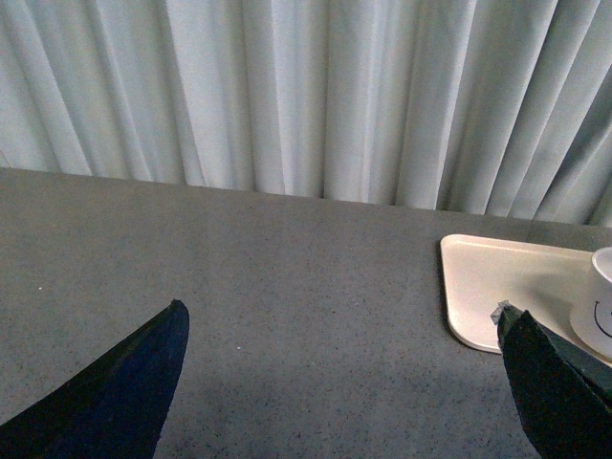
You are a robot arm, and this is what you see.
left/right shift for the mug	Right: 28.0 centimetres
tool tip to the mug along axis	21.4 centimetres
